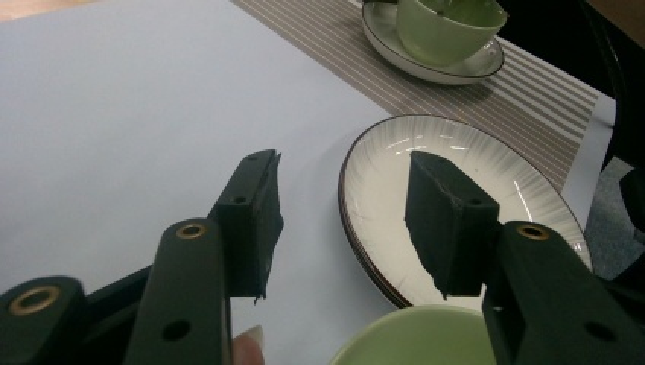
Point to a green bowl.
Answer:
(411, 342)

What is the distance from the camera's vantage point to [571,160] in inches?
13.83

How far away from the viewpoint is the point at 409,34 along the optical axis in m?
0.36

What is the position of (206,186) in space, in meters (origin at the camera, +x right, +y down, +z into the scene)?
(-0.082, 0.003, 0.236)

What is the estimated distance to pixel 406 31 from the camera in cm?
36.5

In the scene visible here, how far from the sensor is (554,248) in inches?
2.64

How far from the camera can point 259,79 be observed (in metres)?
0.32

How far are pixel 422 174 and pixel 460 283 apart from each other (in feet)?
0.10

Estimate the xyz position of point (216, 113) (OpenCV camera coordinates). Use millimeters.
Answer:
(-89, -58, 281)

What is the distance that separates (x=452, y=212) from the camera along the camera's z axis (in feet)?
0.26

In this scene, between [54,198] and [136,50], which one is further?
[136,50]

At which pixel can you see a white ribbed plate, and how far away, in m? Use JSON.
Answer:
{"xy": [493, 169], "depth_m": 0.280}

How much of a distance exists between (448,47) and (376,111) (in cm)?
11.1

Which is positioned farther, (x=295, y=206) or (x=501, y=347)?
(x=295, y=206)

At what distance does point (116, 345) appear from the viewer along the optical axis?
0.202ft

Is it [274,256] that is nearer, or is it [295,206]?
[274,256]

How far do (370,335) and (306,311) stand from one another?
0.288ft

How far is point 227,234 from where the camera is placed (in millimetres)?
77

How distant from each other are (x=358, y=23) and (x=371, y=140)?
0.25 metres
